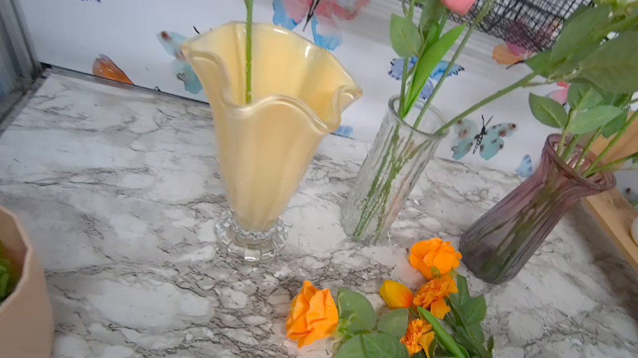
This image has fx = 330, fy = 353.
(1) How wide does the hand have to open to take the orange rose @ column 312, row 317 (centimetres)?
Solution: 5.3cm or so.
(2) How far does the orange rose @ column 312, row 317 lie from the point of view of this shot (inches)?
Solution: The depth is 13.9in.
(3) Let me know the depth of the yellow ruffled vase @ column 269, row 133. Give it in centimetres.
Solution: It's 27.0cm away.
